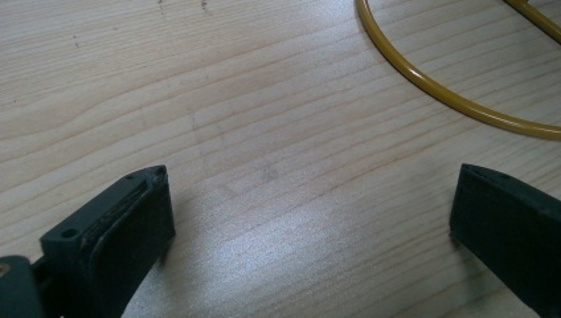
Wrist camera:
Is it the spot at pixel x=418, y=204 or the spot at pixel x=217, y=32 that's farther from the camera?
spot at pixel x=217, y=32

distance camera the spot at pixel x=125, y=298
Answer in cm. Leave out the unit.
6.5

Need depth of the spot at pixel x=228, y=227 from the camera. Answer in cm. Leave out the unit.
10.8

